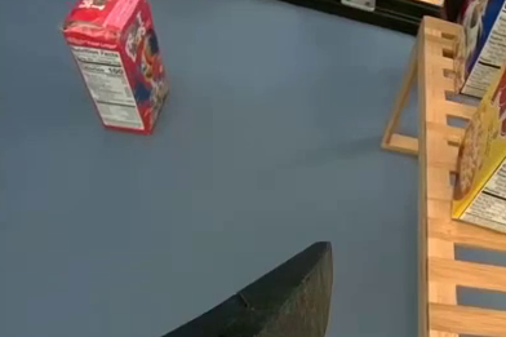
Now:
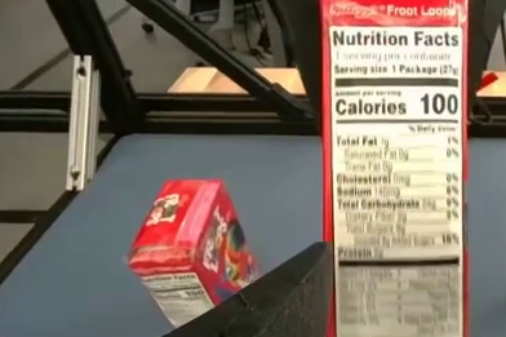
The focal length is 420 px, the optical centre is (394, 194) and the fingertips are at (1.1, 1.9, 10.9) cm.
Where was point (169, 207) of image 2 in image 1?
out of view
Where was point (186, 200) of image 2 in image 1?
out of view
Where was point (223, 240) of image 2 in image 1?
[142, 41]
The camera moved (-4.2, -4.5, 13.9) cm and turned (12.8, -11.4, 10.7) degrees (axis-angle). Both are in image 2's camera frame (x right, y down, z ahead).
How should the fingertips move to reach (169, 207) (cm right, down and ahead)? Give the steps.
In image 1: out of view, so can't triangulate
Depth by eye ≈ 27.1 cm
Right of the camera = (x - centre x) × depth / focal length = (169 - 394) × 27.1 / 420 = -14.5 cm
Down from the camera = (y - centre y) × depth / focal length = (207 - 194) × 27.1 / 420 = 0.8 cm
From the fingertips = (right, down, depth) - fingertips = (-14.5, 0.8, 27.1) - (1.1, 1.9, 10.9) = (-15.6, -1.1, 16.2) cm
Between the fingers? no
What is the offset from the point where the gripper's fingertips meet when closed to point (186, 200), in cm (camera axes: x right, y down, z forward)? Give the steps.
In image 1: out of view, so can't triangulate
Depth by eye ≈ 27.6 cm
Right of the camera = (x - centre x) × depth / focal length = (186 - 394) × 27.6 / 420 = -13.7 cm
Down from the camera = (y - centre y) × depth / focal length = (200 - 194) × 27.6 / 420 = 0.4 cm
From the fingertips = (right, down, depth) - fingertips = (-13.7, 0.4, 27.6) - (1.1, 1.9, 10.9) = (-14.8, -1.5, 16.7) cm
Between the fingers? no
